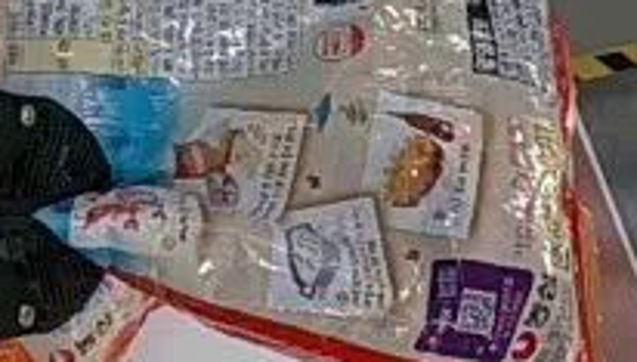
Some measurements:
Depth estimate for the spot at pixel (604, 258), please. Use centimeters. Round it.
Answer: Approximately 353cm.
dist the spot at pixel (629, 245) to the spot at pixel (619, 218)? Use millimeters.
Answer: Estimated: 186mm.
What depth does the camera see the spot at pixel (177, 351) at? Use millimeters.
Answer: Somewhere near 398mm.
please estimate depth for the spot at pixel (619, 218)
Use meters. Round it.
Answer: About 3.91m.
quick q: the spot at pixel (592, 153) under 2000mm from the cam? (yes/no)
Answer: No.
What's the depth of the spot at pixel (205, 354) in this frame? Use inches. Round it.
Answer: It's roughly 16in from the lens.
